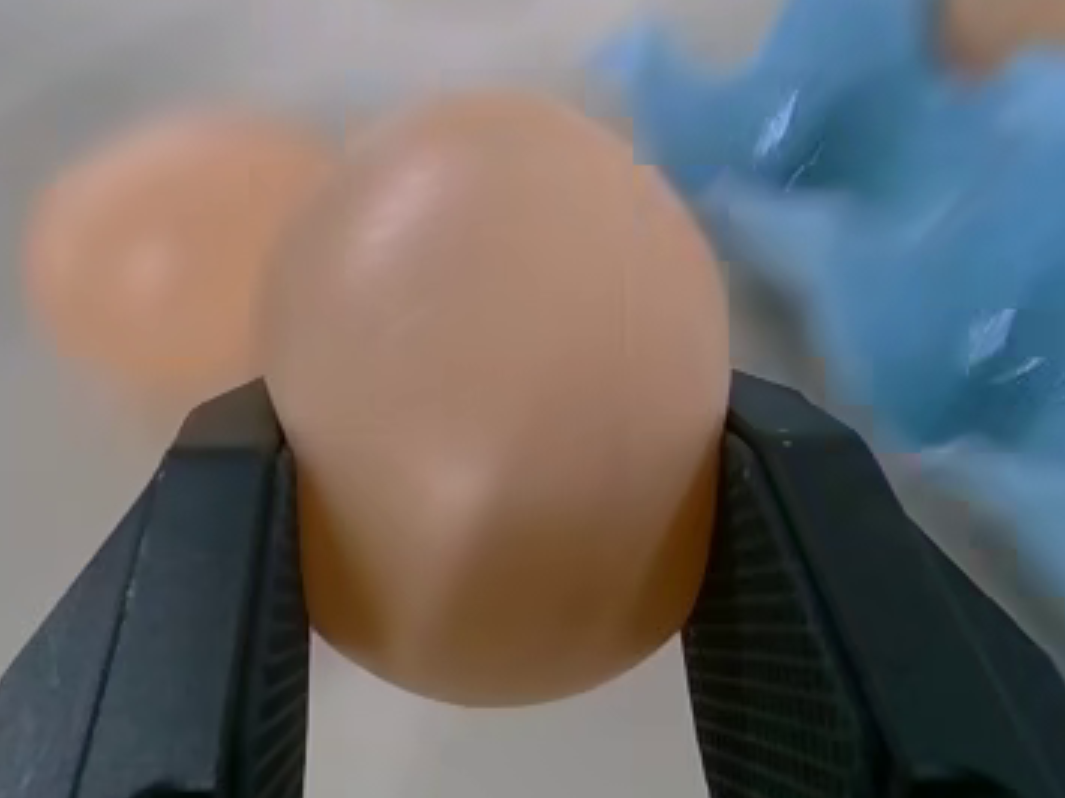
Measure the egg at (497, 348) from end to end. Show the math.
Real span ≈ 4.5 cm
Edges: (451, 96), (562, 695)
Span in pixels = √((562 − 451)² + (695 − 96)²) = 609 px
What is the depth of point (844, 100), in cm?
19.2
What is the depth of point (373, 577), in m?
0.079
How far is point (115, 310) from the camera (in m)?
0.167
